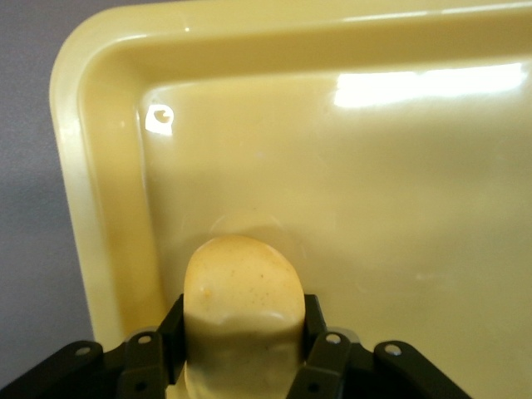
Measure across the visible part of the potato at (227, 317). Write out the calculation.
Real size: about 5.2 cm
Edge pixels: (184, 317), (304, 317)
Apparent size = 304 - 184 = 120 px
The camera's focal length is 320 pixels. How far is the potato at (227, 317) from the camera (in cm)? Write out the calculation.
Distance = focal length * real size / apparent size = 320 * 5.2 / 120 = 13.9 cm
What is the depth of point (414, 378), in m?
0.093
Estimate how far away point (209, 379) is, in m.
0.140
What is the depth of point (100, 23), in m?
0.128
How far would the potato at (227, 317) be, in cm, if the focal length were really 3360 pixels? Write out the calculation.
Distance = focal length * real size / apparent size = 3360 * 5.2 / 120 = 145.6 cm
